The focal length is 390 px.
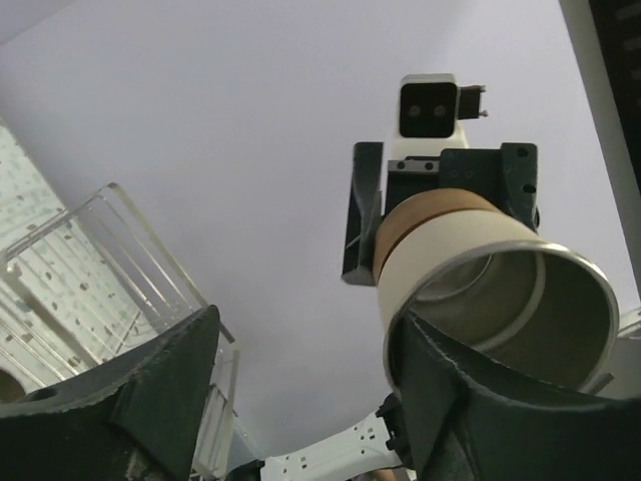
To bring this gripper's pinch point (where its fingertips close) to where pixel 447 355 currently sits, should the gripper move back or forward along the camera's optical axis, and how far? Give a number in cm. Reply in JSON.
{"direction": "back", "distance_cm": 5.6}

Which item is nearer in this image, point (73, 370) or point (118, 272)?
point (73, 370)

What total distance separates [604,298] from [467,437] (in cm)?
8.7

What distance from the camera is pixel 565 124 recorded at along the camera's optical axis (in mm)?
725

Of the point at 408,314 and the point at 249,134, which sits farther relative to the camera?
the point at 249,134

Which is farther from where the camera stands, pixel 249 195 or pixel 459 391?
pixel 249 195

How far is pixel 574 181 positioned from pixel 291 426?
0.80m

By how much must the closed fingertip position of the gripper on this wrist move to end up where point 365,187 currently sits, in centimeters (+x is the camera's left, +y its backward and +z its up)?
(-3.2, -10.1, 6.0)

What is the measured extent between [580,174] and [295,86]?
569mm

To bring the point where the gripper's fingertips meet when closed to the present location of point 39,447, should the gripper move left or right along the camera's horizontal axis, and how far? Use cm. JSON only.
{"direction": "left", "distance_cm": 3.0}

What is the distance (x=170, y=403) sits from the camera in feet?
0.31

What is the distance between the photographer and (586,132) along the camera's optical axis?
2.395ft

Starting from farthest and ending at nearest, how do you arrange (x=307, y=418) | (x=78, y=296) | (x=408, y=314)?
1. (x=307, y=418)
2. (x=78, y=296)
3. (x=408, y=314)

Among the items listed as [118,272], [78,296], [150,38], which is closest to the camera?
[78,296]

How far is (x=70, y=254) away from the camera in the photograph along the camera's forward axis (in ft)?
2.08

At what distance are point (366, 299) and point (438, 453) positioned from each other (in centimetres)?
74.3

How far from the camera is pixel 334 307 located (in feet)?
2.71

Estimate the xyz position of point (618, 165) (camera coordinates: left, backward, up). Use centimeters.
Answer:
(-154.8, -204.9, 41.3)

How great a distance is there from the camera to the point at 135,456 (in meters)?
0.08

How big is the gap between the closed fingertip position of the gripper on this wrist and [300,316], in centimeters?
69.2

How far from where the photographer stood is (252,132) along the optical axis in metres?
0.72

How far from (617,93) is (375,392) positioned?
6.735 feet

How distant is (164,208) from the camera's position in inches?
29.42

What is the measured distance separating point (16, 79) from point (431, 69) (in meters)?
0.73

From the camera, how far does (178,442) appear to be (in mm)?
101

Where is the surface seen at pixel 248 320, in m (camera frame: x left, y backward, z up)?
(0.164, -0.821, -0.161)

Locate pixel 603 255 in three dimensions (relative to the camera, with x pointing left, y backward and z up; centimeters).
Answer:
(-56.5, -78.9, -2.3)
